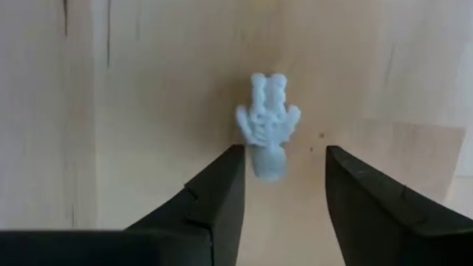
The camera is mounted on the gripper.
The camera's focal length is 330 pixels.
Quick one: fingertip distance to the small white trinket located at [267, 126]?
1.6 centimeters
